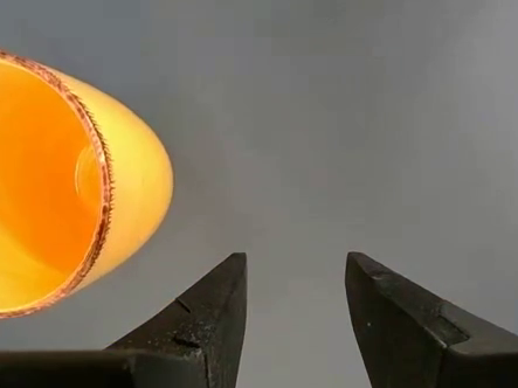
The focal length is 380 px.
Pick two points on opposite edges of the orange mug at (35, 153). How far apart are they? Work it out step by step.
Real size ≈ 7.9 cm
Edges: (35, 62), (35, 310)
Size in pixels = 310 - 62 = 248 px
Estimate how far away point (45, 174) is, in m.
0.193
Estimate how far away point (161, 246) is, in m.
0.228
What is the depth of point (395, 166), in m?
0.213
